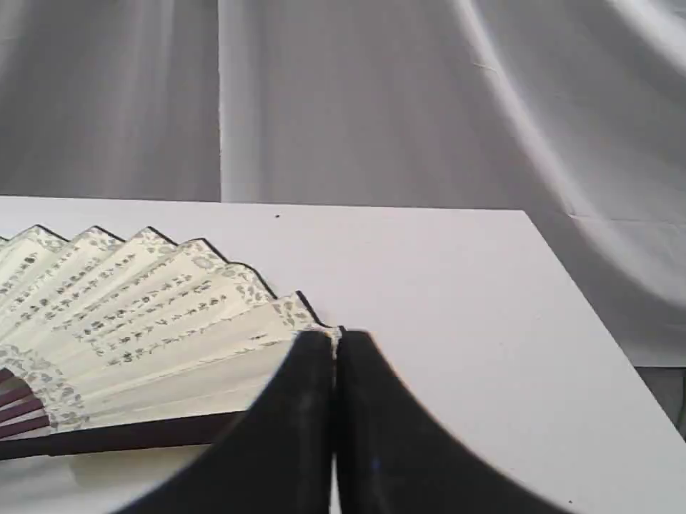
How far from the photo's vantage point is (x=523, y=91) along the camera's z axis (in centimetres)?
136.1

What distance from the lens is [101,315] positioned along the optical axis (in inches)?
18.38

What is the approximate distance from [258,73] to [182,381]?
1.027 metres

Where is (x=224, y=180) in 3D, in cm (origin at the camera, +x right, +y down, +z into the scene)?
(-26.6, -17.2, 143.6)

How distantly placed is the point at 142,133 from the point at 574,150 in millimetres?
945

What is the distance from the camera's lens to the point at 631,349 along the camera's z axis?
5.486 feet

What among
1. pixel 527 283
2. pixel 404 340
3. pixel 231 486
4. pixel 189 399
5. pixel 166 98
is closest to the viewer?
pixel 231 486

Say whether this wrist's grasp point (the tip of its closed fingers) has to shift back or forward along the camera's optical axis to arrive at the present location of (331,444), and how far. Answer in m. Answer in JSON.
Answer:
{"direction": "back", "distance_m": 0.024}

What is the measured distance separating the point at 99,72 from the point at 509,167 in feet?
2.956

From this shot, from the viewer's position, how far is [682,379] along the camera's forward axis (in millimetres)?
1650

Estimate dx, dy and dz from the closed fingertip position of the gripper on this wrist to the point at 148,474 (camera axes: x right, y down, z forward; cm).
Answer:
(-10.5, 9.7, 24.4)

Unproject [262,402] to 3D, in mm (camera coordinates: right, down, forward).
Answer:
(-11, 20, 88)

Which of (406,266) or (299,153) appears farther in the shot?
(299,153)

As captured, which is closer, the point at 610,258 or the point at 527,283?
the point at 527,283

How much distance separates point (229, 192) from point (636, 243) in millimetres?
951

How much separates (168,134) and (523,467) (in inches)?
46.50

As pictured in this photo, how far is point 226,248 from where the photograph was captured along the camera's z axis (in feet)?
1.948

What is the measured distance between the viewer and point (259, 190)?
144.5 centimetres

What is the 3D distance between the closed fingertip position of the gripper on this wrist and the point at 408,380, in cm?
33.0

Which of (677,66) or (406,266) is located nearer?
(406,266)

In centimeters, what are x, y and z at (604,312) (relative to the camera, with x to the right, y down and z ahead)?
(63.8, 13.4, 161.8)

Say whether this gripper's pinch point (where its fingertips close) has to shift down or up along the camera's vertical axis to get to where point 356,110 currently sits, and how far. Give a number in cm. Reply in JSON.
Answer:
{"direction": "up", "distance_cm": 33.5}

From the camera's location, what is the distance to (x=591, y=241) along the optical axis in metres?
1.529

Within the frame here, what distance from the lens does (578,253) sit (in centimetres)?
154.2

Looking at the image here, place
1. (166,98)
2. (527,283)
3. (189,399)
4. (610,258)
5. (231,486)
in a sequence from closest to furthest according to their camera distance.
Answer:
(231,486), (189,399), (527,283), (166,98), (610,258)

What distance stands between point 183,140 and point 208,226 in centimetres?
82.3

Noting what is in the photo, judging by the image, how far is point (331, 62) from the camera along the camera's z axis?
1321 millimetres
